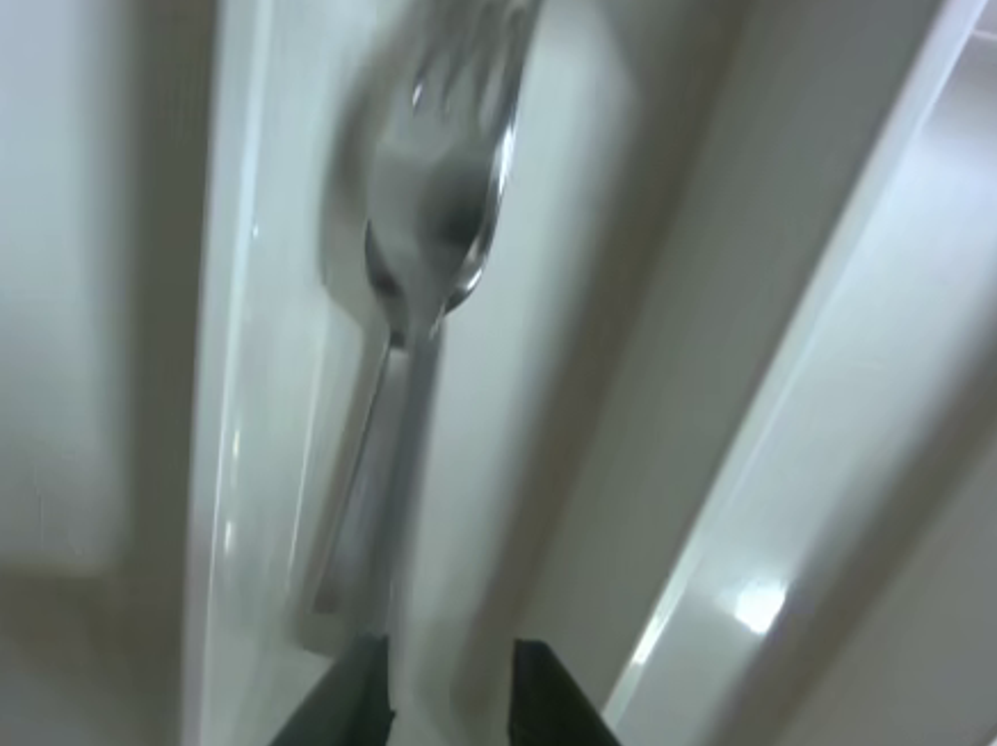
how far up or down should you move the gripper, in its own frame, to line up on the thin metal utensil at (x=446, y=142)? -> up by 0.056 meters
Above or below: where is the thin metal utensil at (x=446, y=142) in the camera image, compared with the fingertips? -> above
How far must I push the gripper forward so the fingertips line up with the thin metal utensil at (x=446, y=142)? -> around 0.089 meters
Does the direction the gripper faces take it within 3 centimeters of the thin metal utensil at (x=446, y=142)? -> no
